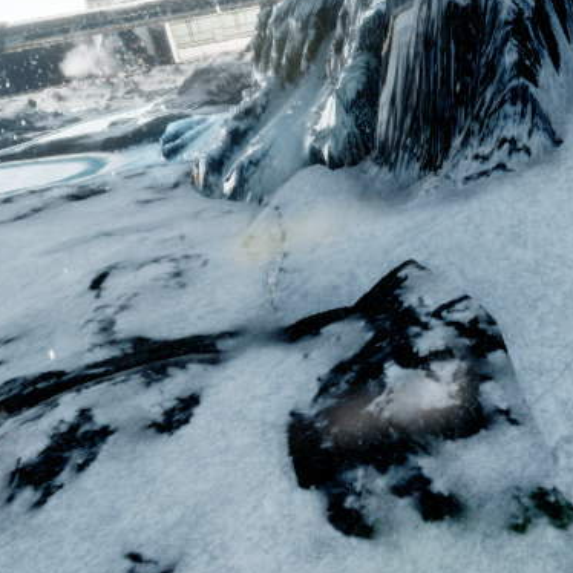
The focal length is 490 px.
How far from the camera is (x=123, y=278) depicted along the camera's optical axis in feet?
23.7

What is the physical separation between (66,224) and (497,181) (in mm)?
8879

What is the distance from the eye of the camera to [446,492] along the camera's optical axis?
2.83m

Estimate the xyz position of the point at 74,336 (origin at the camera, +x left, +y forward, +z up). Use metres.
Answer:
(2.37, 5.81, -0.58)

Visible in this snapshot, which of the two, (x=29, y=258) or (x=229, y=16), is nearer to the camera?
(x=29, y=258)

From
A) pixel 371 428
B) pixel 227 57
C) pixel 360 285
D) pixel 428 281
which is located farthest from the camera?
pixel 227 57

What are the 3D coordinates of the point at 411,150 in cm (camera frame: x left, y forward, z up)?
(-172, 660, 182)

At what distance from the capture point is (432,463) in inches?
117

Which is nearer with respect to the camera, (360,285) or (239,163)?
(360,285)

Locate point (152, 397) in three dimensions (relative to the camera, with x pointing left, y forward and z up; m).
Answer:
(1.09, 4.17, -0.94)

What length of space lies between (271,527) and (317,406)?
959 mm

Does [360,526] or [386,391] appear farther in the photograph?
[386,391]

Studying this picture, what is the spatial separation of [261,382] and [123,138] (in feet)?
53.7

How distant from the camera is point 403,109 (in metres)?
6.71

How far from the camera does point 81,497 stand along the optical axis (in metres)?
3.42

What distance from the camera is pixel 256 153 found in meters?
9.60

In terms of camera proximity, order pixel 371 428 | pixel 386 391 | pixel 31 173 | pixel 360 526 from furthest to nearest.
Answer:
pixel 31 173 → pixel 386 391 → pixel 371 428 → pixel 360 526

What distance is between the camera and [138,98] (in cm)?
2986

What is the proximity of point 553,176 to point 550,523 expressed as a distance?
3438 mm

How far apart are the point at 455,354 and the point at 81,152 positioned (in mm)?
18334

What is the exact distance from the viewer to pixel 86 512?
131 inches

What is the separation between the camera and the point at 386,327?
13.6ft

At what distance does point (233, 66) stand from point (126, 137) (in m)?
10.0
